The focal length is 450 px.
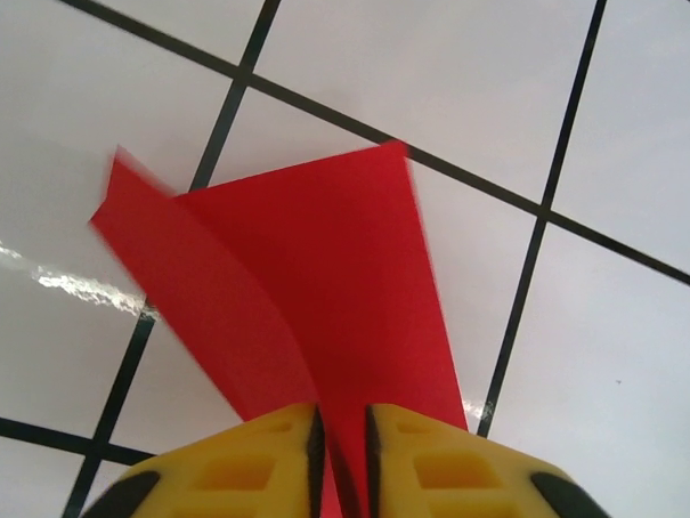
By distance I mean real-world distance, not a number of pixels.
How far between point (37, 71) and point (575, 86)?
157mm

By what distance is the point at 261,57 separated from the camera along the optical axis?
0.121 metres

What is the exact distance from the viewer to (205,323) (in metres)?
0.111

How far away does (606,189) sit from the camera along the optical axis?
15.1 cm

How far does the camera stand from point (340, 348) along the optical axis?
0.121m

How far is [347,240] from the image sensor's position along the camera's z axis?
122mm

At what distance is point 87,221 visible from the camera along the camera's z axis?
0.107 metres

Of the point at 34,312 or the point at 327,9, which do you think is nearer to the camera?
the point at 34,312

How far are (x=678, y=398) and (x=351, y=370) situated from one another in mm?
119

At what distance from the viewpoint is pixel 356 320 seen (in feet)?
0.400

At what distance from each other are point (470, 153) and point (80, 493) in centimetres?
13.7

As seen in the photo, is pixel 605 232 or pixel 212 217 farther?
pixel 605 232

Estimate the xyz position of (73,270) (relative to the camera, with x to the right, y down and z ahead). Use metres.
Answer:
(-0.065, 0.003, 0.106)

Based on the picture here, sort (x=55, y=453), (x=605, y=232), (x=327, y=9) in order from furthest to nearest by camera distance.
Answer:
(x=605, y=232) > (x=327, y=9) > (x=55, y=453)

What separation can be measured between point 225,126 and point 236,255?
3.4cm

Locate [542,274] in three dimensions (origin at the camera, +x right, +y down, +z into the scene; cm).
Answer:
(6.2, 0.5, 14.2)

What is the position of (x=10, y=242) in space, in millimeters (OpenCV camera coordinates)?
(-77, -4, 102)

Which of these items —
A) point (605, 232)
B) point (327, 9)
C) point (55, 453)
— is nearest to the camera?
point (55, 453)

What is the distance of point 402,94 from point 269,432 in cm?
10.0

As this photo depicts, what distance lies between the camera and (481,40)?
0.459 feet

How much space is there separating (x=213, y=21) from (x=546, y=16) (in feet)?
0.349

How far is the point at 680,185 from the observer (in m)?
0.160

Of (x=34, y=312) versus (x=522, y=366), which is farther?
(x=522, y=366)
